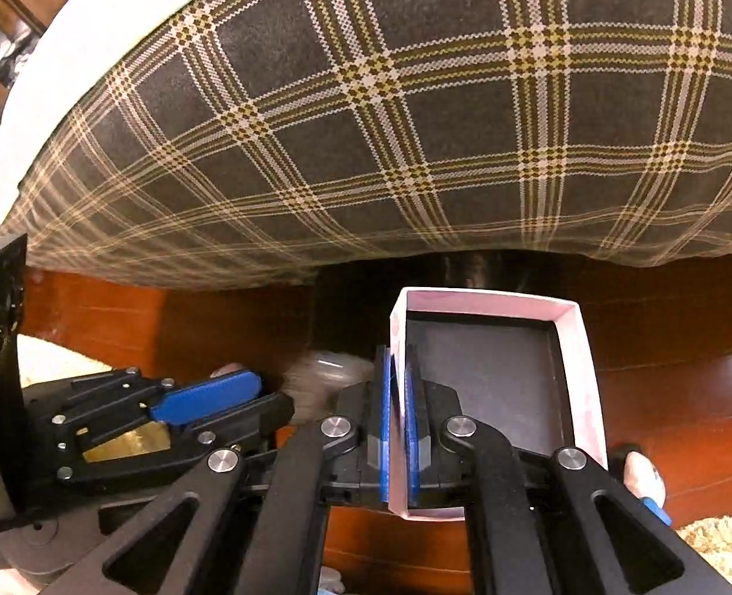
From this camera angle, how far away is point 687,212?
112 millimetres

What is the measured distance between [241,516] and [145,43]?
0.14m

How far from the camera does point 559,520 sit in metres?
0.06

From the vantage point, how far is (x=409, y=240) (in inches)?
7.10

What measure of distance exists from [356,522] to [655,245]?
487 millimetres

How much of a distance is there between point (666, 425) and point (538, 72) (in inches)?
17.14

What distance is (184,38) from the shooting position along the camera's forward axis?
82 millimetres

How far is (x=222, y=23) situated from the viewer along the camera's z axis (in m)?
0.08

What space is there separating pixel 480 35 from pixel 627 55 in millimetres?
42

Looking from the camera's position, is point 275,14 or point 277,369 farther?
point 277,369

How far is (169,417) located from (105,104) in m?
0.14

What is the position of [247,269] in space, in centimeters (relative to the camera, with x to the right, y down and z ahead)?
(-9.1, -2.1, 26.6)

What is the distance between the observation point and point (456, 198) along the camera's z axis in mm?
135

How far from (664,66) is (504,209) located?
0.09 m

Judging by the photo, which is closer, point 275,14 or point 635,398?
point 275,14

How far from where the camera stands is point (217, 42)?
0.08 m

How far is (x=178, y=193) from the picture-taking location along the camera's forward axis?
0.530 ft

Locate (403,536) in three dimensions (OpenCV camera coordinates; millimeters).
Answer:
(45, 329, 410)

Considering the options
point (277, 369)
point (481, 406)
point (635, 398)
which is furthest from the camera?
point (277, 369)

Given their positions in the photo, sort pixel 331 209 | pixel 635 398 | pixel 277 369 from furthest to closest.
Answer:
pixel 277 369, pixel 635 398, pixel 331 209

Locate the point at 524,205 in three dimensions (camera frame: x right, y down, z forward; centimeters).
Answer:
(6.4, -3.7, 13.2)

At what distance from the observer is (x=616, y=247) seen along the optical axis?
156mm
